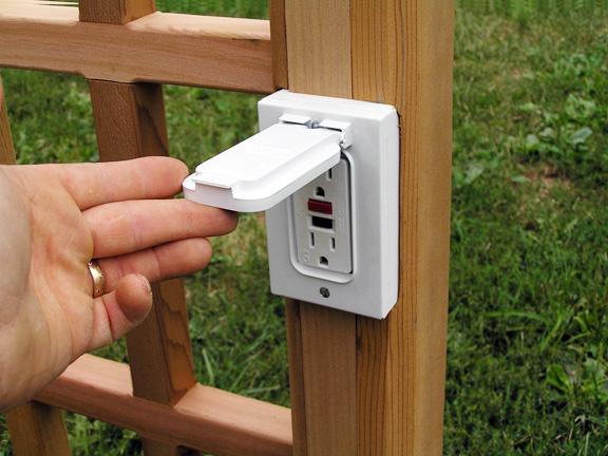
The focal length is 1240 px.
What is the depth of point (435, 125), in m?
0.67
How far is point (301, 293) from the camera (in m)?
0.71
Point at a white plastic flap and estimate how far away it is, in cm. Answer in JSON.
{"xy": [265, 168], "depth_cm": 60.5}
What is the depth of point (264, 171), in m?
0.60
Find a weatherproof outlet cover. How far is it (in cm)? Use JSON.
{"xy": [364, 208], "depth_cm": 65.8}
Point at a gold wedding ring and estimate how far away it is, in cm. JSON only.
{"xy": [97, 279], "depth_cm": 70.3}
